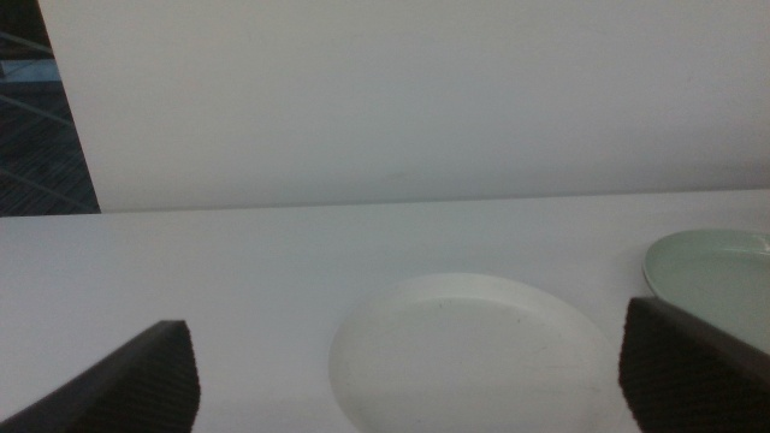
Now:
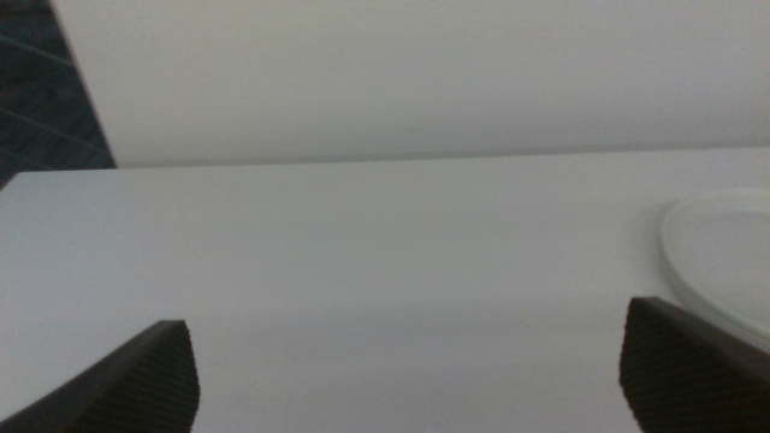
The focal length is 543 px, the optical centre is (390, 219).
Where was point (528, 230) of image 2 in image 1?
[514, 265]
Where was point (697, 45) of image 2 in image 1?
[668, 93]
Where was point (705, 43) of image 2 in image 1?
[676, 92]
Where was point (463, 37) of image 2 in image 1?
[445, 86]
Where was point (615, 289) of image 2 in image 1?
[603, 320]
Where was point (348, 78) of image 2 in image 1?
[334, 125]
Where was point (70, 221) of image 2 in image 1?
[50, 262]
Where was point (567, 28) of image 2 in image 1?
[544, 77]
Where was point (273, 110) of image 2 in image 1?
[261, 156]
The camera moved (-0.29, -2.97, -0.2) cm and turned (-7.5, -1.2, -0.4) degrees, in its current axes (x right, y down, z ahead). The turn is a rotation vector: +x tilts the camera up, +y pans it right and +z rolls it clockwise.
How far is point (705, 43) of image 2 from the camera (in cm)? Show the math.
Same point in image 1: (676, 92)
Lens distortion: small
Corrected for the turn = (676, 92) rotated by (7.5, 1.2, 0.4) degrees = (704, 14)
Parallax in y = 14 - 43 = -29 px
Pixels from centre = 14 - 219 = -205 px
Depth = (focal length × move down - pixels from centre × move ahead) / parallax = (543 × (-2.97) - (-205) × (-0.2)) / (-29) = (-1612.71 - 41) / (-29) = -1653.71 / (-29) = 57.0 cm
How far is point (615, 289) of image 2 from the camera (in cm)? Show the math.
Same point in image 1: (603, 320)
Lens distortion: small
Corrected for the turn = (603, 320) rotated by (7.5, 1.2, 0.4) degrees = (612, 250)
Parallax in y = 250 - 289 = -39 px
Pixels from centre = 250 - 219 = 31 px
Depth = (focal length × move down - pixels from centre × move ahead) / parallax = (543 × (-2.97) - 31 × (-0.2)) / (-39) = (-1612.71 - (-6.2)) / (-39) = -1606.51 / (-39) = 41.2 cm
